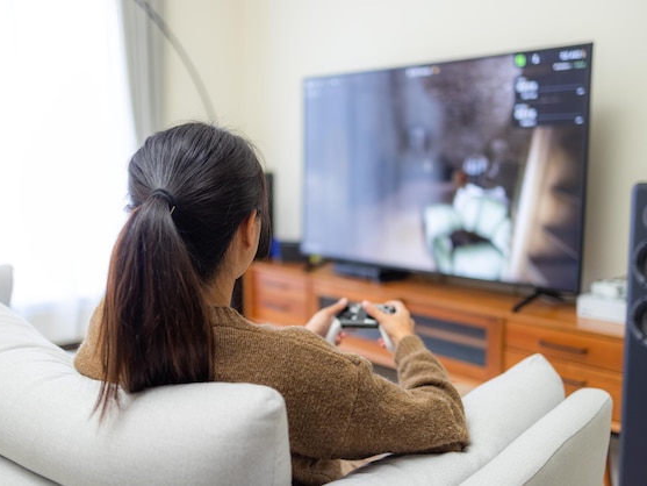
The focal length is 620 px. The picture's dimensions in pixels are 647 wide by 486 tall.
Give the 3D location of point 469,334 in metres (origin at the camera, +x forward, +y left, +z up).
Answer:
(2.58, -0.60, -0.38)

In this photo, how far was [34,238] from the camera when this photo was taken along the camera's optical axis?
3050 millimetres

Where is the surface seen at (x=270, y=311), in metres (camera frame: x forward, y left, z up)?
(3.43, 0.29, -0.37)

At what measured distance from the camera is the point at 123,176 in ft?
11.0

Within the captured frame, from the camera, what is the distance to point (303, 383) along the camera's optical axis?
34.1 inches

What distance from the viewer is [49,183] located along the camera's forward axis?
3.07 metres

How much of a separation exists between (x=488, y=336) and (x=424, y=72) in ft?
3.86

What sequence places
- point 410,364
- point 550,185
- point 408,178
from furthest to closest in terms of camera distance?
point 408,178
point 550,185
point 410,364

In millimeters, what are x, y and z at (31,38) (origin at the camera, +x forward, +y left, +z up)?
(2959, 1393, 974)

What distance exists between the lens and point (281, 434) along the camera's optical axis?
736 millimetres

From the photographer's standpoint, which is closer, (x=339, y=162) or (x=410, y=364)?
(x=410, y=364)

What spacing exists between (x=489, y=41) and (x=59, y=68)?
2058mm

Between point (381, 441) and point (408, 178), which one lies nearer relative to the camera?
point (381, 441)

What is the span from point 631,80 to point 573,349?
1059 millimetres

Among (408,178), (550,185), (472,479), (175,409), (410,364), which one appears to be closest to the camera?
(175,409)

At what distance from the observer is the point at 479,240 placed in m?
2.67

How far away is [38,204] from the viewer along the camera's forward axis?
3050mm

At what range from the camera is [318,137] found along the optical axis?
10.6 ft

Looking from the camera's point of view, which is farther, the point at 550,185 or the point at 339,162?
the point at 339,162

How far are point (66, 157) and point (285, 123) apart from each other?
1268mm

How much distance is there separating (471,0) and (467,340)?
59.7 inches

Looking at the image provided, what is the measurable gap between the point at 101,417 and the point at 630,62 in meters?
2.38

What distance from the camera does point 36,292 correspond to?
3.10 metres
